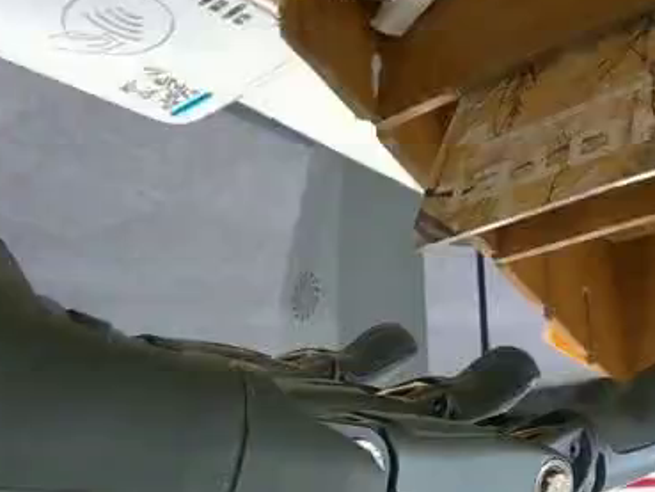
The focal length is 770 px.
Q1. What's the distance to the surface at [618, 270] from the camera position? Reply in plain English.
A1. Relative to the camera, the surface at [618, 270] sits at a depth of 0.245 meters.

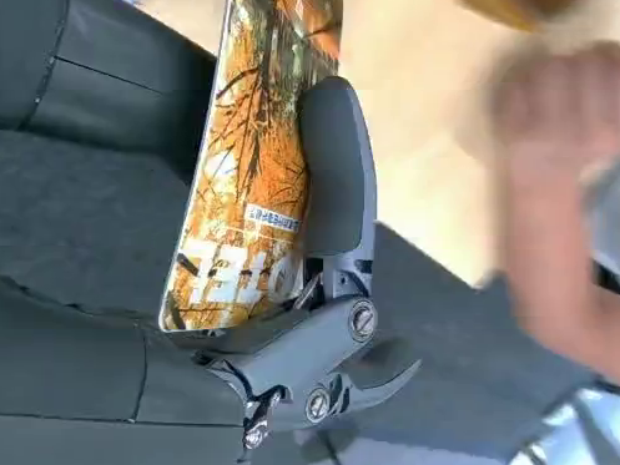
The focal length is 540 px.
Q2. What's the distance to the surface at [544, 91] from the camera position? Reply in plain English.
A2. Relative to the camera, the surface at [544, 91] sits at a depth of 0.368 meters.

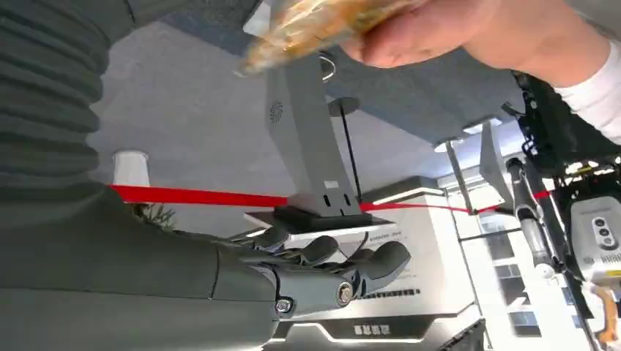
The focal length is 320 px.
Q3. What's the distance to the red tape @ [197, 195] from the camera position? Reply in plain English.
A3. Relative to the camera, the red tape @ [197, 195] sits at a depth of 1.099 meters.

